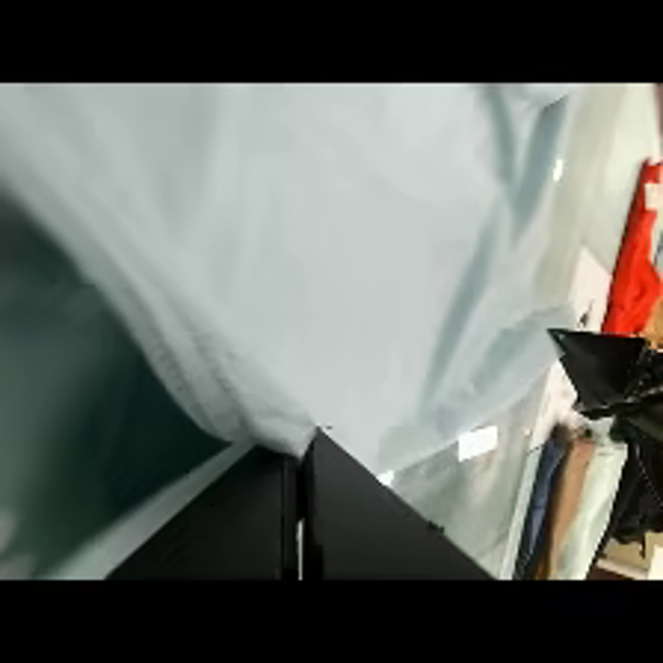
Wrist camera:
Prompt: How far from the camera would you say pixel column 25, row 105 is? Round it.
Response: 19 centimetres

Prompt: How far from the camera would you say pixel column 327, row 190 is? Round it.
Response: 34 centimetres

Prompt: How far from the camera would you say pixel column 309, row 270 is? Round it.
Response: 34 centimetres

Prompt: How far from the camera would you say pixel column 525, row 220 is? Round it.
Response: 63 centimetres

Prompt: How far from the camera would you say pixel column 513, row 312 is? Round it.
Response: 68 centimetres

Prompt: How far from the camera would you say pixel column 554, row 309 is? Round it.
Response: 82 centimetres

